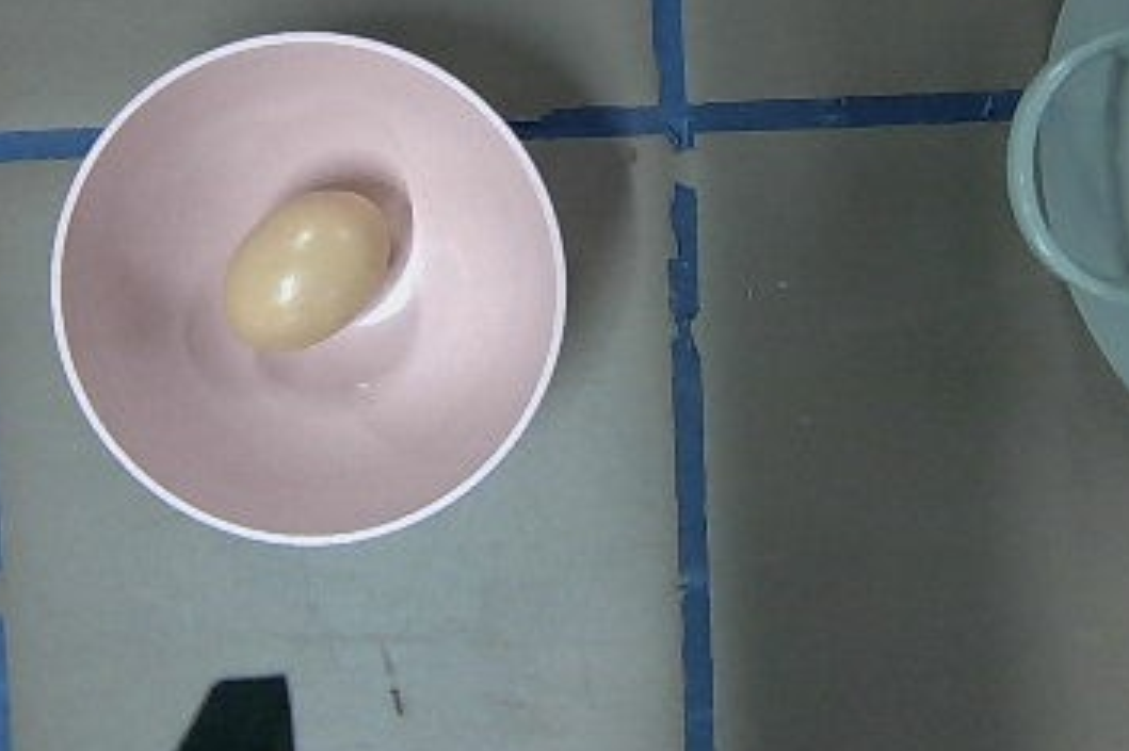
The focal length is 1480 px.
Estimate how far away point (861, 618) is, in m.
0.50
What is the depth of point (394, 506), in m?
0.44
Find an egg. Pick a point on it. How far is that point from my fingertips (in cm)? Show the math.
Where the fingertips would meet: pixel (734, 709), depth ≈ 16.0 cm
Egg: pixel (308, 270), depth ≈ 45.5 cm
Ahead = object depth - fingertip depth = 45.5 - 16.0 = 29.5 cm
Right of the fingertips ≈ -10.8 cm
Down from the fingertips ≈ -2.9 cm
Straight-line distance = √(ahead² + right² + down²) = √(29.5² + (-10.8)² + (-2.9)²) = 31.5 cm
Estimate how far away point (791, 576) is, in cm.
49.7
